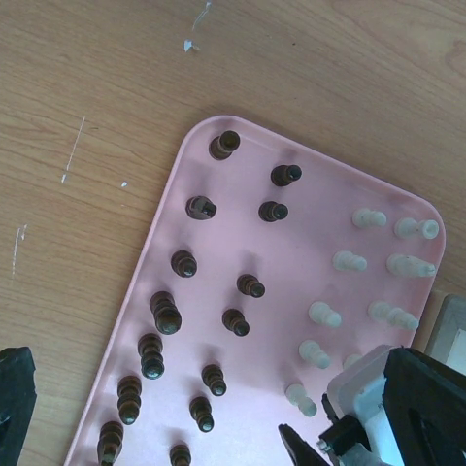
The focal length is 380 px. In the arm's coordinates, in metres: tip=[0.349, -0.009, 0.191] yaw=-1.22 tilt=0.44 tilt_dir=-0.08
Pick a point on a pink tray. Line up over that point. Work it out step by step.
Pink tray: at (289, 252)
Spot straight below the gripper: (161, 276)
Gap right in the picture ≈ 0.096 m
Gap up in the picture ≈ 0.015 m
Picture right, in the arm's axes = (cos(yaw), sin(yaw)) = (cos(-1.22), sin(-1.22)) = (0.344, -0.939)
Picture up, in the arm's axes = (-sin(yaw), cos(yaw)) = (0.939, 0.344)
Move = gap right · picture right + gap up · picture up = 0.096 · (0.344, -0.939) + 0.015 · (0.939, 0.344) = (0.047, -0.085) m
Target = tip + move = (0.349, -0.009) + (0.047, -0.085) = (0.396, -0.094) m
Distance to move = √(0.047² + (-0.085)²) = 0.097 m
Lined up to begin with (within 0.02 m)? 0.097 ≥ 0.02, so no
